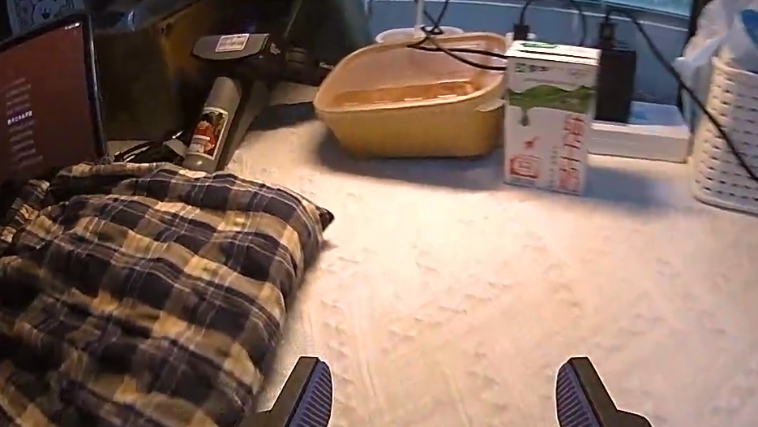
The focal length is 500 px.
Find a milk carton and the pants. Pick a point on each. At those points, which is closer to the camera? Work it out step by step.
Milk carton: pixel (550, 118), depth ~ 34.5 cm
Pants: pixel (125, 304), depth ~ 22.6 cm
Compare the depths: 22.6 < 34.5
Answer: pants
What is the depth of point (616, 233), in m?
0.334
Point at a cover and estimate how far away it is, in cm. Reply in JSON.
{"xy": [530, 418], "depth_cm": 23.0}
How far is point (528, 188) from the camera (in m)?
0.380
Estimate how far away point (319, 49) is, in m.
0.450
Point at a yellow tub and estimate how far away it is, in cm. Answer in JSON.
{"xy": [413, 105], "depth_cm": 36.2}
